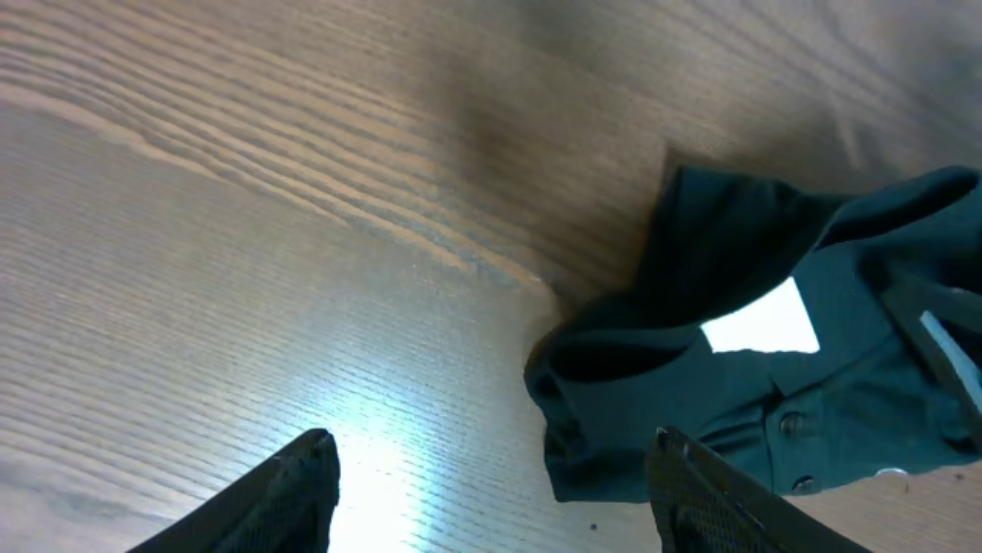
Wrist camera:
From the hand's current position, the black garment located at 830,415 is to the right.
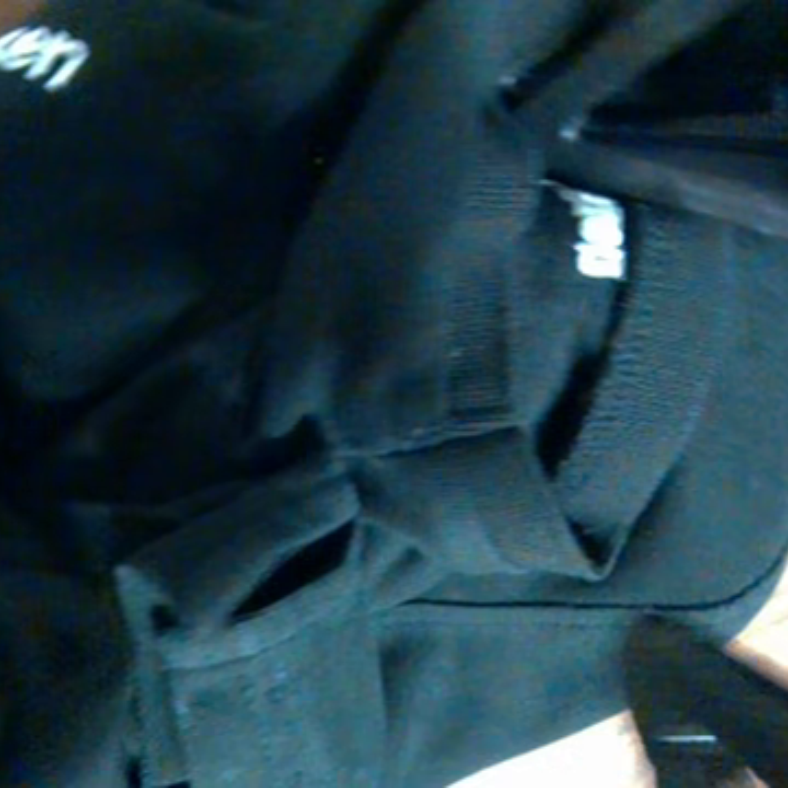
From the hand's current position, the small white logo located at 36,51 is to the left.
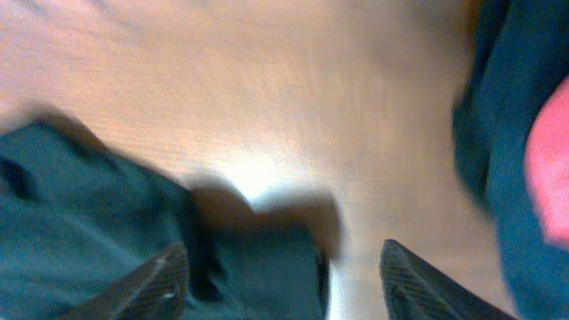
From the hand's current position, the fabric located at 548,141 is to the right.
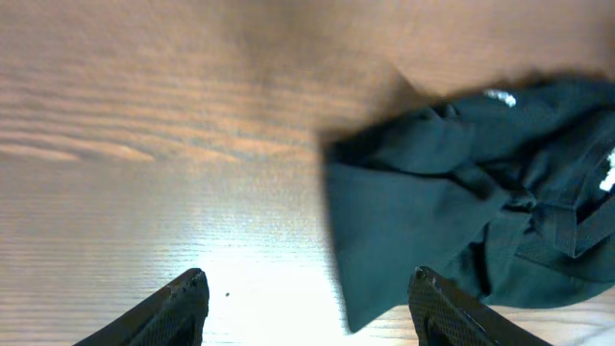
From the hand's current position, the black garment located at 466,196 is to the right.
